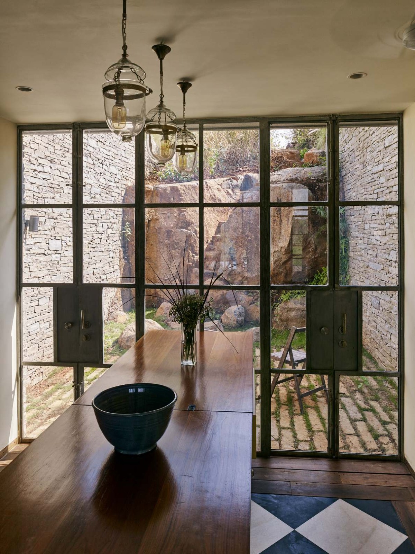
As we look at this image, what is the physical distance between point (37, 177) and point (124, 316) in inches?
55.1

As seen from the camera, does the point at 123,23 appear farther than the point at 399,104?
No

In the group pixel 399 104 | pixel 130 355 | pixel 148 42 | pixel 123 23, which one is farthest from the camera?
pixel 399 104

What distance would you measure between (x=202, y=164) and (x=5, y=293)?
1944 millimetres

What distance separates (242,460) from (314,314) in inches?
88.1

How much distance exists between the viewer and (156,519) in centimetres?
107

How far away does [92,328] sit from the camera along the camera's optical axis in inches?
144

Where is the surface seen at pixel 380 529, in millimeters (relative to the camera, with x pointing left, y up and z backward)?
(-1057, -1537, -2586)

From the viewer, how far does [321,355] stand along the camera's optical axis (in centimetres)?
345

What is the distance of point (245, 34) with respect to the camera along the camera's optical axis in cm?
204

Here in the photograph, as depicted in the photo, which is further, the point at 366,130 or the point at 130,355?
the point at 366,130

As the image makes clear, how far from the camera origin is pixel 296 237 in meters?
3.43

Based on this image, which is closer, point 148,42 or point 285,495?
point 148,42

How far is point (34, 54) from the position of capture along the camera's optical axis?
89.4 inches

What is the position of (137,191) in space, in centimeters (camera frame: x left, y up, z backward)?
(58, 71, -354)

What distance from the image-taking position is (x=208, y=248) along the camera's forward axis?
352 centimetres

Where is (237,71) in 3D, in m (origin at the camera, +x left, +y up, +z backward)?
(-0.18, 1.21, -2.50)

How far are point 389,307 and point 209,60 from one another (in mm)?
2275

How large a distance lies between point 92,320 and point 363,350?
2.27 metres

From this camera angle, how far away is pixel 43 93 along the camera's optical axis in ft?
9.40

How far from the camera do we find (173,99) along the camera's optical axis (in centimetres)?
300

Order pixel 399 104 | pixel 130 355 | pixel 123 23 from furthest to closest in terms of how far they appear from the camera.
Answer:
pixel 399 104 > pixel 130 355 > pixel 123 23

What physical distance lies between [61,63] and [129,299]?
186 cm
